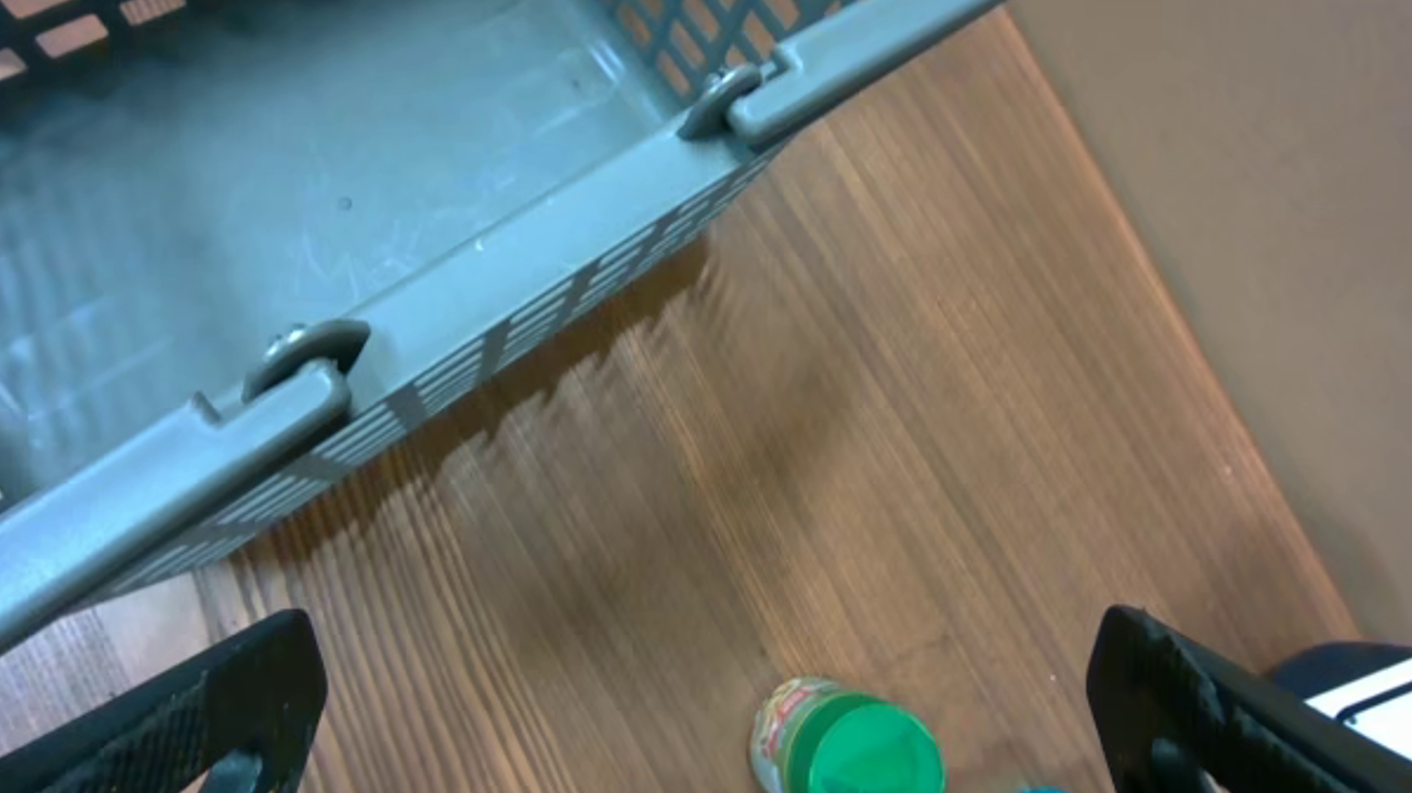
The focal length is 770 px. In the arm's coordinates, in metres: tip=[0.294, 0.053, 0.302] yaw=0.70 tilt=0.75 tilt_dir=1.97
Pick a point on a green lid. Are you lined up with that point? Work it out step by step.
Green lid: pixel (879, 765)
Where the gripper would land, going straight down: (537, 592)
Error right in the image ≈ 0.146 m
Error up in the image ≈ -0.071 m
Image right, in the arm's axes = (cos(yaw), sin(yaw)) = (cos(0.70), sin(0.70)) = (0.765, 0.644)
Image up, in the arm's axes = (-sin(yaw), cos(yaw)) = (-0.644, 0.765)
Move = error right × image right + error up × image up = 0.146 × (0.765, 0.644) + (-0.071) × (-0.644, 0.765) = (0.157, 0.040) m
Target = tip + move = (0.294, 0.053) + (0.157, 0.040) = (0.451, 0.093) m
Length of the move = √(0.157² + 0.040²) = 0.162 m
Lined up (within 0.02 m)? 0.162 ≥ 0.02, so no
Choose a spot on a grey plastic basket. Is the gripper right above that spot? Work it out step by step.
Grey plastic basket: pixel (381, 147)
Where the gripper would land, going straight down: (537, 592)
Error right in the image ≈ -0.096 m
Error up in the image ≈ 0.220 m
Image right, in the arm's axes = (cos(yaw), sin(yaw)) = (cos(0.70), sin(0.70)) = (0.765, 0.644)
Image up, in the arm's axes = (-sin(yaw), cos(yaw)) = (-0.644, 0.765)
Move = error right × image right + error up × image up = -0.096 × (0.765, 0.644) + 0.220 × (-0.644, 0.765) = (-0.215, 0.106) m
Target = tip + move = (0.294, 0.053) + (-0.215, 0.106) = (0.079, 0.159) m
Length of the move = √((-0.215)² + 0.106²) = 0.240 m
Lined up (within 0.02 m)? 0.240 ≥ 0.02, so no
